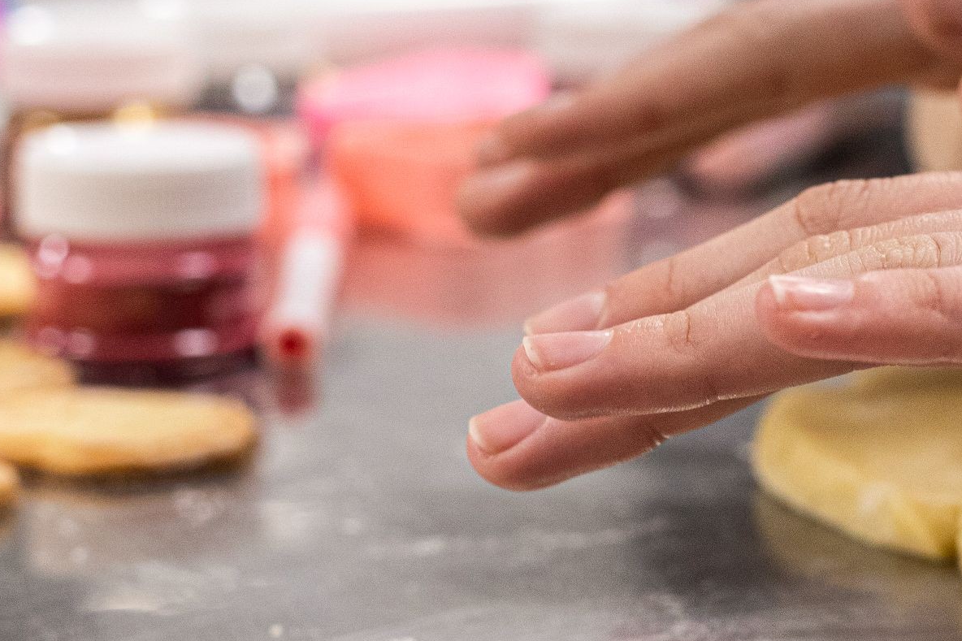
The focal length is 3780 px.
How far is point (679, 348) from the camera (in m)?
0.57
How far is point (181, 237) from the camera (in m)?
0.74
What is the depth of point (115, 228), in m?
0.74
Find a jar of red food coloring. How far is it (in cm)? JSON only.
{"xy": [142, 242], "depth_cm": 74.5}
